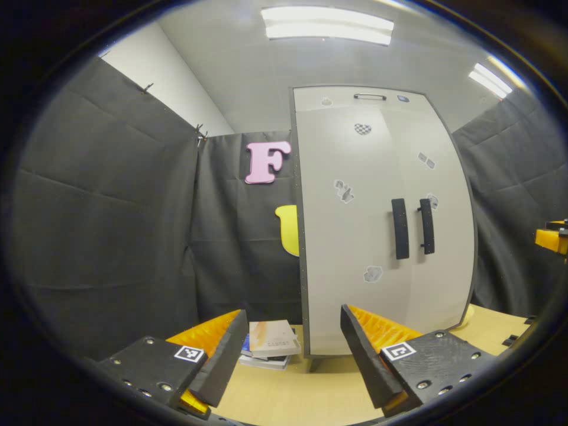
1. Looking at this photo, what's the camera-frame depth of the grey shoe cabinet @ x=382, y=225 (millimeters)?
Close to 447 millimetres.
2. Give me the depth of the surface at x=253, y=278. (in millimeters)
Maybe 1061 millimetres.
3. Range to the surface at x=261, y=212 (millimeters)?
Estimated at 1166 millimetres.
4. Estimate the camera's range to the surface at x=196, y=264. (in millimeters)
That's 1049 millimetres.
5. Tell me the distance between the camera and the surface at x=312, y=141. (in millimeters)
Looks like 525 millimetres.
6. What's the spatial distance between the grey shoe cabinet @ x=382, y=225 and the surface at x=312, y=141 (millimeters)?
338 millimetres or so.
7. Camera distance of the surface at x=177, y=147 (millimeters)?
I'd say 1021 millimetres.
